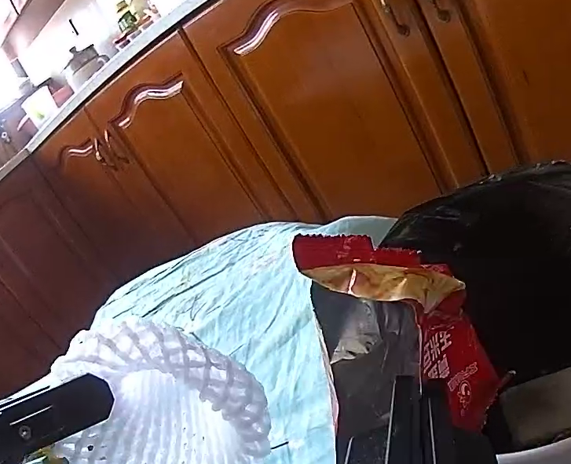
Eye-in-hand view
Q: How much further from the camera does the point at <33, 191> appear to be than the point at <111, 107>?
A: Approx. 0.351 meters.
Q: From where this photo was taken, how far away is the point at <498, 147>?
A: Approx. 0.781 meters.
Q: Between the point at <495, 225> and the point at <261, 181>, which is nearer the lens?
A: The point at <495, 225>.
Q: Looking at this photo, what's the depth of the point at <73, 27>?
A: Approx. 1.827 meters.
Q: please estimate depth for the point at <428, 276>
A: Approx. 0.129 meters.
